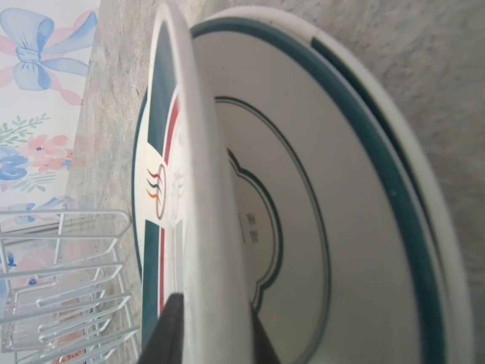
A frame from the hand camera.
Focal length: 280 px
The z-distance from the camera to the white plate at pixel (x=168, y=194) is 15.6 centimetres.
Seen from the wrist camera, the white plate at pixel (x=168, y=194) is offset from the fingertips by 2.0 centimetres to the left.
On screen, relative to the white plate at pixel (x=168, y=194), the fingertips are lower.
